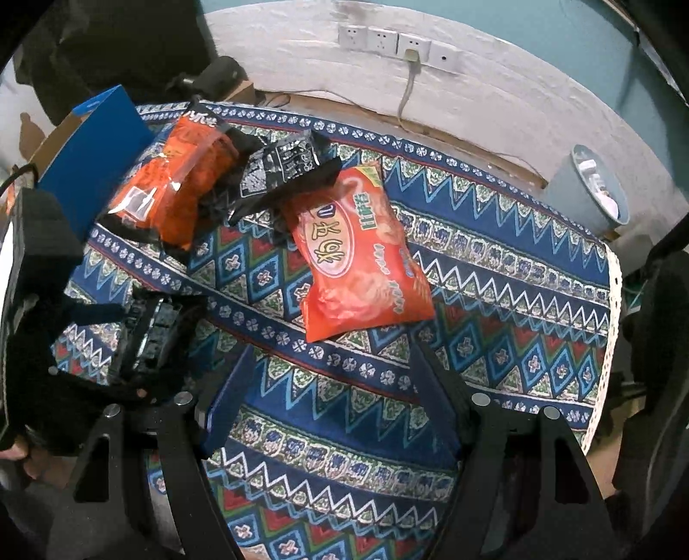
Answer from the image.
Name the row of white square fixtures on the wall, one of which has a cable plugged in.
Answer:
Power outlets
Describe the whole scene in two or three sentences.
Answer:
Several snack-style packages, including red, orange and black ones, lie on a table covered with a blue patterned cloth. A blue box stands on the left, and a light-coloured bin sits on the right near the wall. Dark gripper fingers reach in from the bottom, and a row of white power outlets is on the wall behind.
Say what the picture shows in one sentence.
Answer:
A gripper's view of colourful snack-style packages lying on a table with a blue patterned tablecloth.
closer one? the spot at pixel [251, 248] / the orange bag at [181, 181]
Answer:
the orange bag at [181, 181]
